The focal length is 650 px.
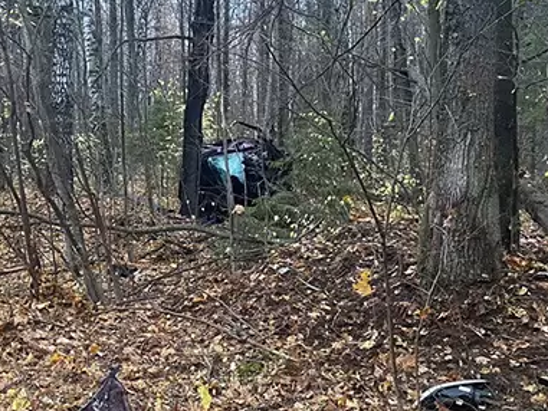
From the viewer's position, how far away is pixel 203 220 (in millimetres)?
8478

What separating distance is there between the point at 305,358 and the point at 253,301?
121 cm

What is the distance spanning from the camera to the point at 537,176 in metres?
9.80

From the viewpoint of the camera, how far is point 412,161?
6.48 metres

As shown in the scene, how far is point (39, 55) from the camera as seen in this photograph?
5.79 meters

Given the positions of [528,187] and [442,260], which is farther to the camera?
[528,187]

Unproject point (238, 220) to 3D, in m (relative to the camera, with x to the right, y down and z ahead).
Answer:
(-0.41, 0.17, 7.22)

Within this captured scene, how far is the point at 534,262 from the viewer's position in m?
5.35

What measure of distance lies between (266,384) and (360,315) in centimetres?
107

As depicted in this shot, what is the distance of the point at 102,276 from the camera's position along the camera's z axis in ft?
22.8

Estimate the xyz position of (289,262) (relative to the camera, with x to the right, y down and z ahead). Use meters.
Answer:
(0.14, 0.56, 6.44)

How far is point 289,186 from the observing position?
7581mm

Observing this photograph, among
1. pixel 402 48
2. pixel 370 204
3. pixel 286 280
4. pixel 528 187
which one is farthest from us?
pixel 402 48

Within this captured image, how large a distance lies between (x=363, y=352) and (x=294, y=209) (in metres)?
2.57

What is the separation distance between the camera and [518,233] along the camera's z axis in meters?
5.67

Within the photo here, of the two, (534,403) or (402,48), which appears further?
(402,48)

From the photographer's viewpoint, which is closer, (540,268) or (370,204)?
(370,204)

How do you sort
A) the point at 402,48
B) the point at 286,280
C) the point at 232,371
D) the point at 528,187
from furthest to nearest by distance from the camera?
the point at 402,48, the point at 528,187, the point at 286,280, the point at 232,371

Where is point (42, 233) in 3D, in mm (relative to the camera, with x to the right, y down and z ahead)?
(-2675, 326, 7202)

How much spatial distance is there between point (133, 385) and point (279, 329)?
4.58ft

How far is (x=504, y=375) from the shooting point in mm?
4217

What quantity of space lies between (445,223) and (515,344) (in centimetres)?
96

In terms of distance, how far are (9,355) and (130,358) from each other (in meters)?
1.01
